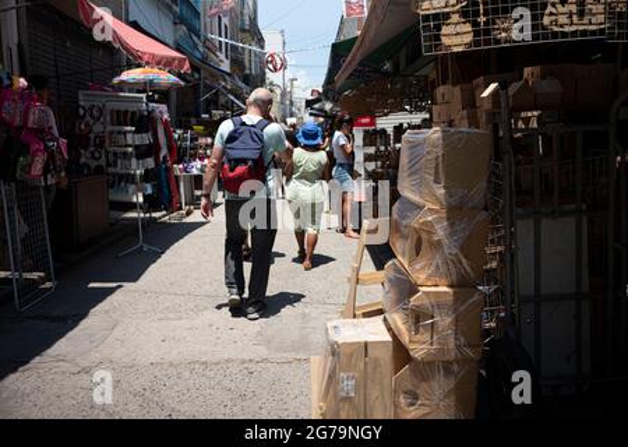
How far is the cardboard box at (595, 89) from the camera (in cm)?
404.7
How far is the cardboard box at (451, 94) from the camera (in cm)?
464.5
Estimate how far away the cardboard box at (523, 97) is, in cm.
388.3
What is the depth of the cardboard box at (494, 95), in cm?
431.8
